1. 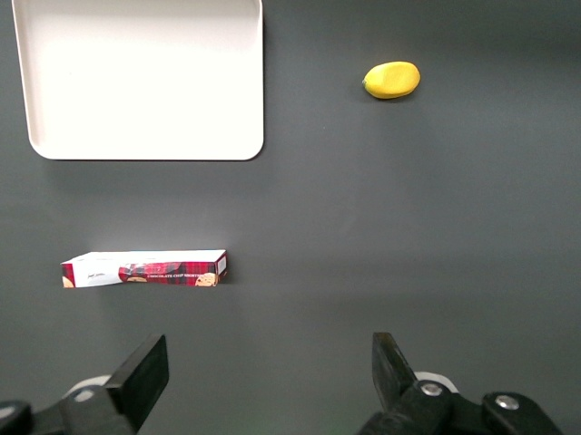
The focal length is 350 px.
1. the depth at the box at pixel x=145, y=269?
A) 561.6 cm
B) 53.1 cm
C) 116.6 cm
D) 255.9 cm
B
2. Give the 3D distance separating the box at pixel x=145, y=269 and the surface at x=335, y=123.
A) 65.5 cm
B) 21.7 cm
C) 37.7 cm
C
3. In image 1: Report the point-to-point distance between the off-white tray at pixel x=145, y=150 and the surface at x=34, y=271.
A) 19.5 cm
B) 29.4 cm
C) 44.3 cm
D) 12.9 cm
B
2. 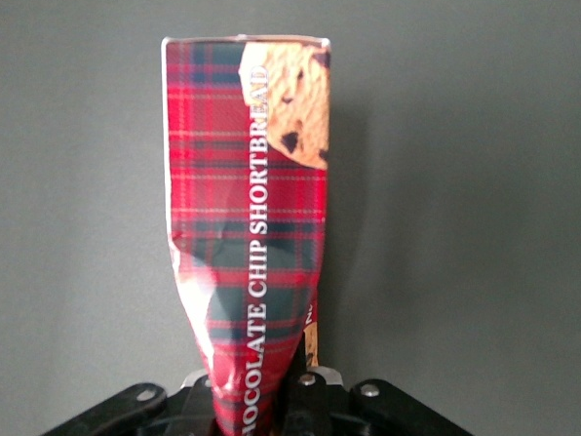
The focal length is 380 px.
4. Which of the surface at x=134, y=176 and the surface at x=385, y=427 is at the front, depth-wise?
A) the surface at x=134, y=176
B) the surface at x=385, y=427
B
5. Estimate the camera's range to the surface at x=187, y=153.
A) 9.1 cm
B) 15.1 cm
A
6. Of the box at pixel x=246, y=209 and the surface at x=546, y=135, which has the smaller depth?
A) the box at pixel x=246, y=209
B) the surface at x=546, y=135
A
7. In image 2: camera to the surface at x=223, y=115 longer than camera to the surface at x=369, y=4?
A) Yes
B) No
B
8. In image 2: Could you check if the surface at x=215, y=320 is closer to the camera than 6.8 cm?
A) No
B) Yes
A
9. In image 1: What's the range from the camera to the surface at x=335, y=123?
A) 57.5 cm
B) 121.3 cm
A
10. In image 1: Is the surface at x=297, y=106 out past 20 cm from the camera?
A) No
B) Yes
B
